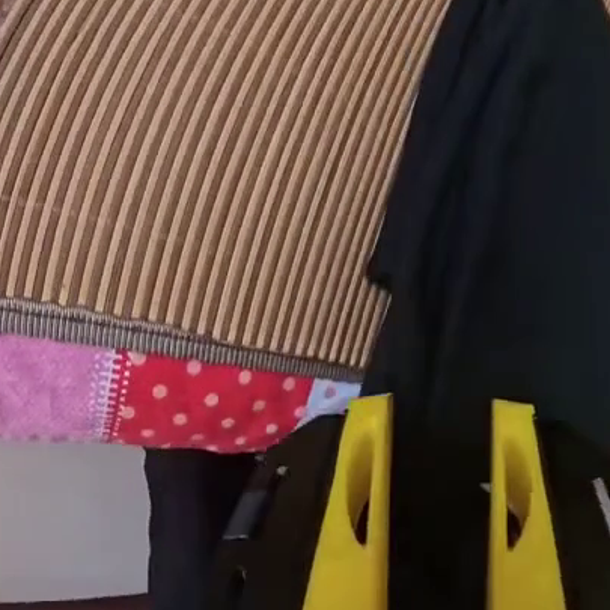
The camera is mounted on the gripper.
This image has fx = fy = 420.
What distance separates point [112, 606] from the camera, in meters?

1.171m.

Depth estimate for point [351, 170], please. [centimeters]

30.2cm.

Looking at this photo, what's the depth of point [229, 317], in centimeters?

28.7cm.

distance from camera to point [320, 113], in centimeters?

28.3cm.

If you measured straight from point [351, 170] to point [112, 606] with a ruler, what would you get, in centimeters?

154.1cm.

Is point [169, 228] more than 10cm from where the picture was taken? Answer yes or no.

Yes.

